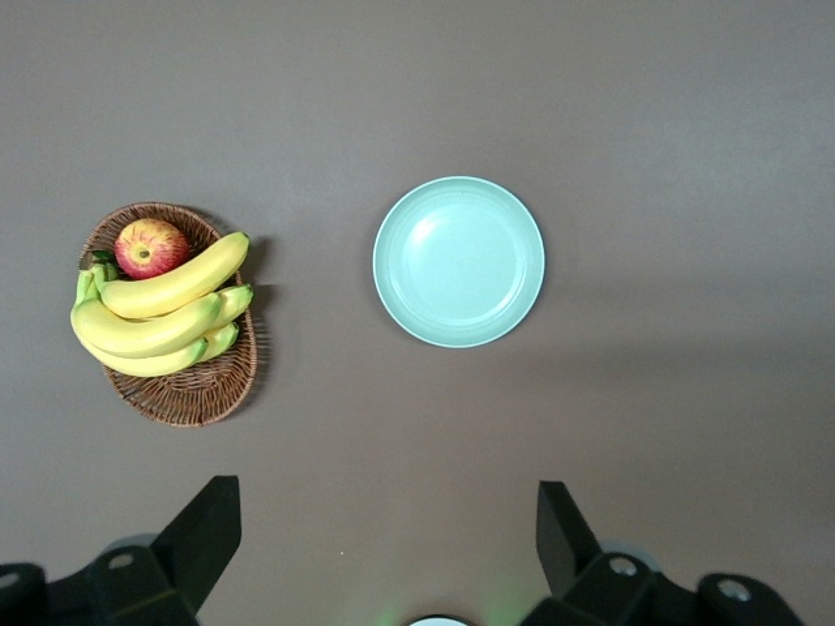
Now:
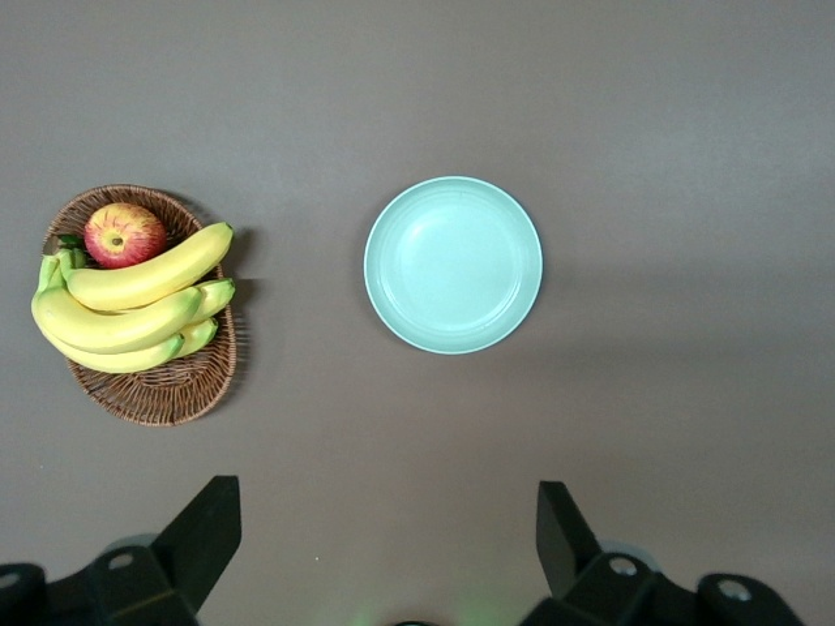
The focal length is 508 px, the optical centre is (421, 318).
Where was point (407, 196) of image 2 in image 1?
[411, 197]
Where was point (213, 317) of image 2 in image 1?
[234, 321]
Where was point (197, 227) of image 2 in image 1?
[216, 237]
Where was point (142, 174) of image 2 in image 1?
[166, 191]
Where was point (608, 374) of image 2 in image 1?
[618, 362]
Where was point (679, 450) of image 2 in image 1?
[694, 436]
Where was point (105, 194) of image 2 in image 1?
[132, 212]
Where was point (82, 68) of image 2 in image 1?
[110, 99]
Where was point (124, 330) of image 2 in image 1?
[152, 335]
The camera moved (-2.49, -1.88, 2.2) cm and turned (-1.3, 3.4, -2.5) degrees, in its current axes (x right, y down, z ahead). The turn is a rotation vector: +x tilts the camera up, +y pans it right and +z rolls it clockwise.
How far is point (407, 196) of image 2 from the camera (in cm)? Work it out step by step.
Same point in image 1: (411, 197)
Lens distortion: small
Without the rotation = (411, 197) rotated by (1.3, -3.4, 2.5) degrees = (386, 183)
Shift in x = 386 - 407 = -21 px
Pixels from centre = 386 - 421 = -35 px
Depth = (focal length * move right - pixels from centre * move ahead) / shift = (508 * (-2.49) - (-35) * 2.2) / (-21) = (-1264.92 - (-77)) / (-21) = -1187.92 / (-21) = 56.6 cm
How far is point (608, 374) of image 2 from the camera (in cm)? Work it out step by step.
Same point in image 1: (618, 362)
Lens distortion: small
Without the rotation = (618, 362) rotated by (1.3, -3.4, 2.5) degrees = (582, 357)
Shift in x = 582 - 608 = -26 px
Pixels from centre = 582 - 421 = 161 px
Depth = (focal length * move right - pixels from centre * move ahead) / shift = (508 * (-2.49) - 161 * 2.2) / (-26) = (-1264.92 - 354.2) / (-26) = -1619.12 / (-26) = 62.3 cm
